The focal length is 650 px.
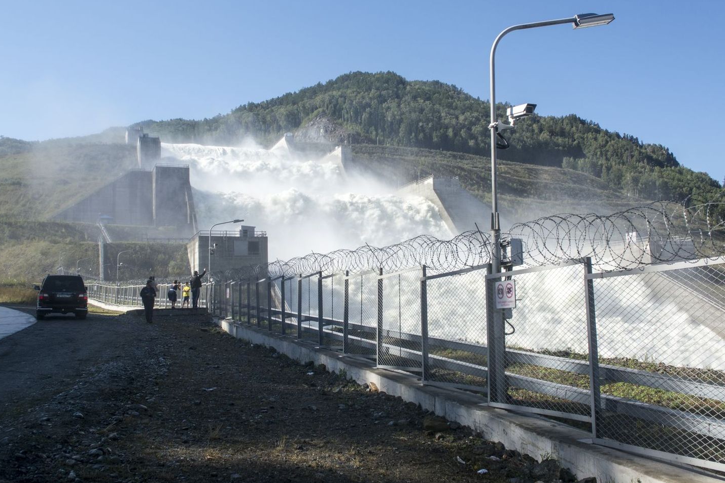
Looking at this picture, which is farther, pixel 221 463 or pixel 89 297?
pixel 89 297

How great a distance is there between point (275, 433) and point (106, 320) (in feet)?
66.8

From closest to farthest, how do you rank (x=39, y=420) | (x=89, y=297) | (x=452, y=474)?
(x=452, y=474), (x=39, y=420), (x=89, y=297)

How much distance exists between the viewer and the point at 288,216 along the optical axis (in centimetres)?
7248

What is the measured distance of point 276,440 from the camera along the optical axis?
690 cm

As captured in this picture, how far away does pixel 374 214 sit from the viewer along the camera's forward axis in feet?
240

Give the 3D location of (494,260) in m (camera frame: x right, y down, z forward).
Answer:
(1.51, 0.21, 7.41)

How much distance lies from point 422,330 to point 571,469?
335 cm

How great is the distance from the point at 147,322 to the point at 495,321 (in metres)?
20.0

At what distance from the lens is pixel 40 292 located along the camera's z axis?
25.1 m

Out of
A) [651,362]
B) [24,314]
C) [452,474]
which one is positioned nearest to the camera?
[452,474]

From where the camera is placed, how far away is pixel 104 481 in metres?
5.15

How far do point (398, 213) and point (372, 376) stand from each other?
6386 centimetres

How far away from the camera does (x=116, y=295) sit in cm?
4195

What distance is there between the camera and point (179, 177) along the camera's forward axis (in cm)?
7742

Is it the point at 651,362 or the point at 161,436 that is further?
the point at 651,362

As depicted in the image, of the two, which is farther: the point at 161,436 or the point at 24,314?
the point at 24,314

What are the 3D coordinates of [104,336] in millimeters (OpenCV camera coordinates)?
(-7333, 2687, 18241)

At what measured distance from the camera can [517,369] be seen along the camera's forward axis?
9.60 metres

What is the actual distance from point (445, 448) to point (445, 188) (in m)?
69.1

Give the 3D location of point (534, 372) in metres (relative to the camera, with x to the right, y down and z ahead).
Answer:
(2.43, 1.85, 9.17)

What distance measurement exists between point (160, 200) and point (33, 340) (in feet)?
211

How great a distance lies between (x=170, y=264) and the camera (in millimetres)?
63020
